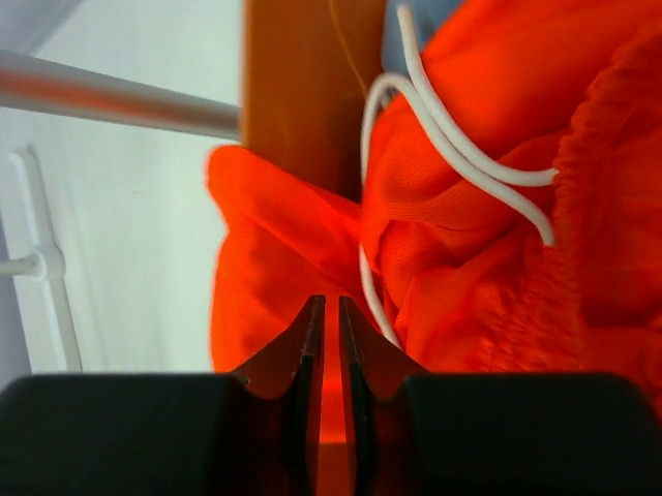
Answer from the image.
From the lens, the point at <206, 293> is about 45.8 centimetres away.
The distance between the lens and the point at <511, 32> is 15.6 centimetres.
Of the two, the point at <22, 71> and the point at <51, 24>, the farther is the point at <51, 24>.
